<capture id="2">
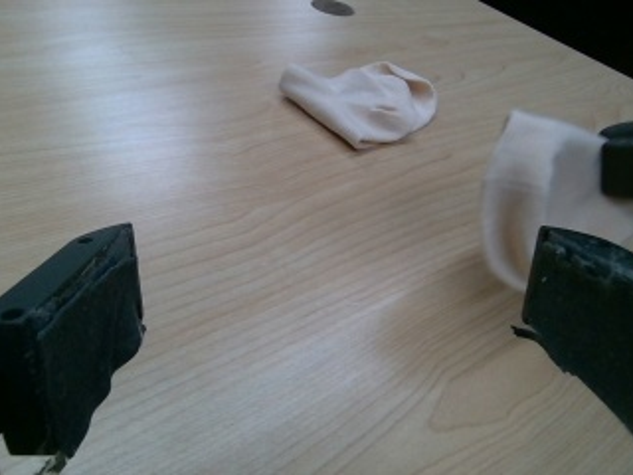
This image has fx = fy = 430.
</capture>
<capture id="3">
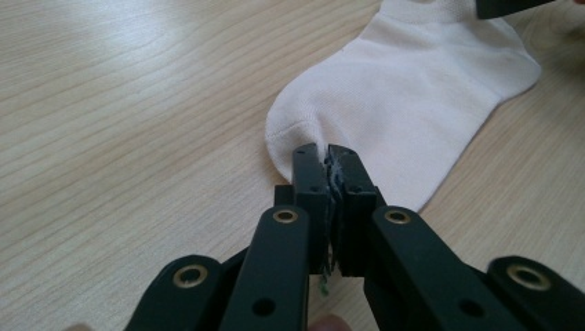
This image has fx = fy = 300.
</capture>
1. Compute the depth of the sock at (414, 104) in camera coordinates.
14.7 cm
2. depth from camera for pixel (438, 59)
16.4 cm
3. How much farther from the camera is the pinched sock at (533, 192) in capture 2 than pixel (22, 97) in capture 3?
3.6 cm
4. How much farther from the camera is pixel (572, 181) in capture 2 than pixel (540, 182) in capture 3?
3.9 cm
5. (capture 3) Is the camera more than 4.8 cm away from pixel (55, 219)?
Yes
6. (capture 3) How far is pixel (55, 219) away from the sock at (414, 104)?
15.7 cm
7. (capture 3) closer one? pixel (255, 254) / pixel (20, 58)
Pixel (255, 254)
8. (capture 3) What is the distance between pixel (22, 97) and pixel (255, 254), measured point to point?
13.5 cm
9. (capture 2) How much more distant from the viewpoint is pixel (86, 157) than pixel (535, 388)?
4.0 cm
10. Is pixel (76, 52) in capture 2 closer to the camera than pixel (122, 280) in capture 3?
No
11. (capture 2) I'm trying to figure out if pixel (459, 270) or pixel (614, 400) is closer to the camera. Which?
Pixel (614, 400)
